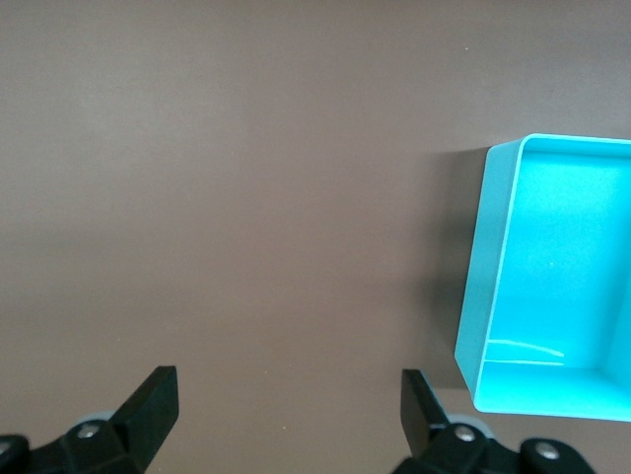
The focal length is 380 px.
The spot at (406, 249) is at a depth of 516 mm.
The scene depth at the spot at (89, 31) is 461 mm.
The camera is separated from the spot at (210, 243) by 516 mm.
Seen from the camera, the spot at (230, 265) lies at a depth of 522 mm.
The direct distance between the spot at (141, 375) and the spot at (176, 369) works out to 55 mm.
